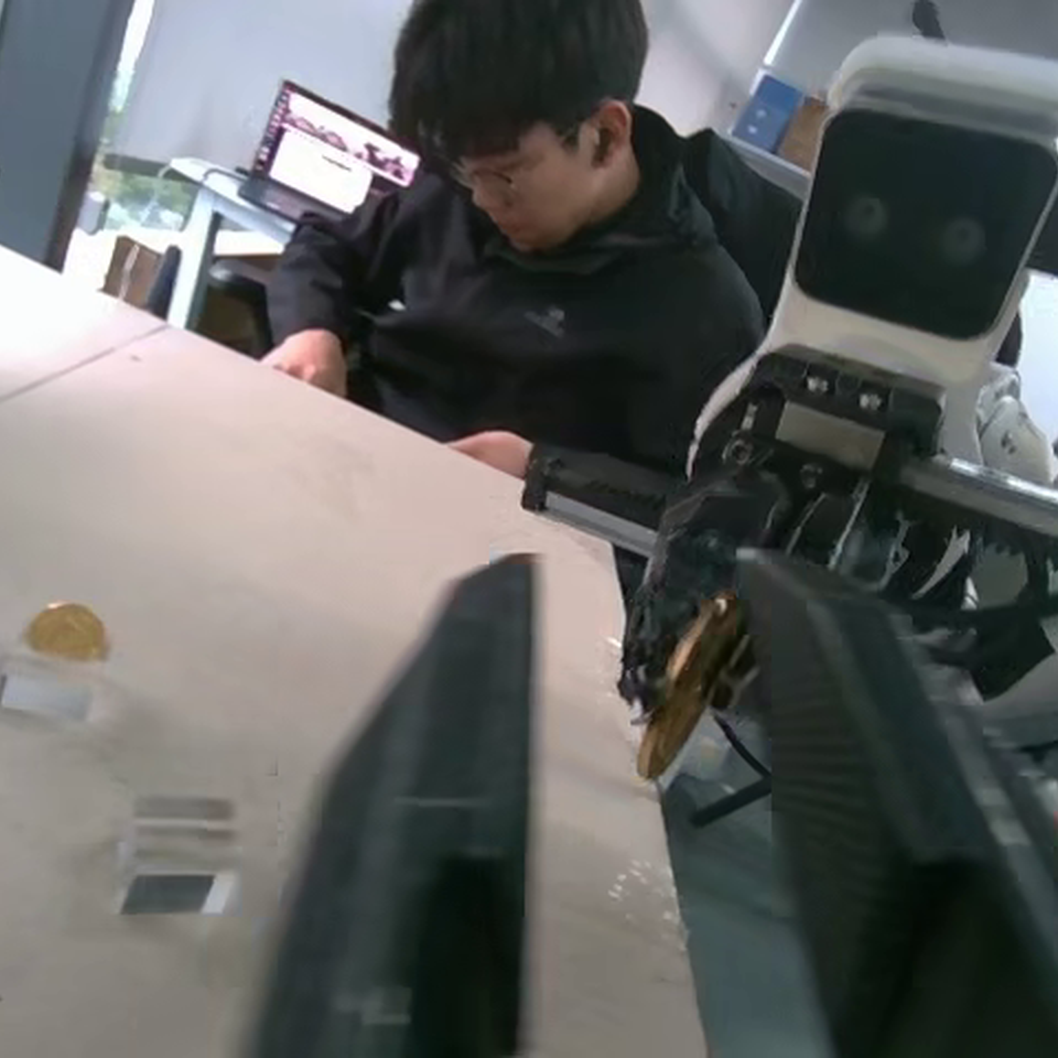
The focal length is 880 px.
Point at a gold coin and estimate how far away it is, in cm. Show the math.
Position in the image: (67, 629)
Opposite edges: (66, 602), (66, 660)
Size in pixels = 660 - 602 = 58 px
Physical size ≈ 2.0 cm
Depth = focal length · physical size / size in pixels = 880 · 2.0 / 58 = 30.3 cm
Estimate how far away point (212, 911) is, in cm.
23.8
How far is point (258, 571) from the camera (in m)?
0.405
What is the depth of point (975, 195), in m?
0.148
